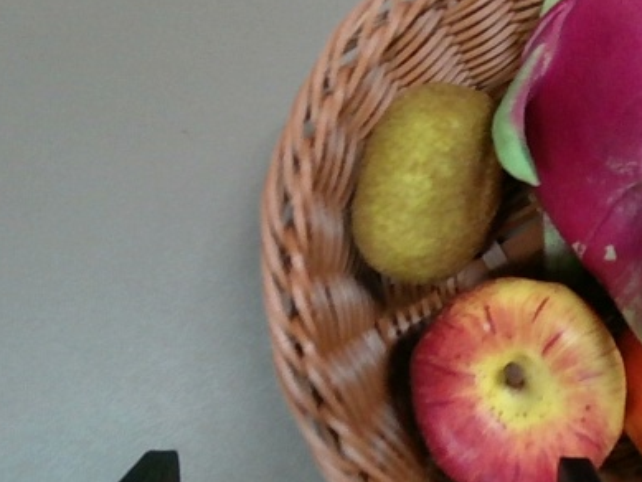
Input: If the photo is revealed on screen with an upward wipe, which of the brownish-yellow oval fruit located at (431, 177) or the apple shows up first?
Output: the apple
Input: If the robot turned its wrist camera as little as possible so that the brownish-yellow oval fruit located at (431, 177) ended up dead centre, would it turn right or left?
Output: right
Input: When handing tools across in bottom-to-top image order, which of the apple or the brownish-yellow oval fruit located at (431, 177) passes over first?
Output: the apple
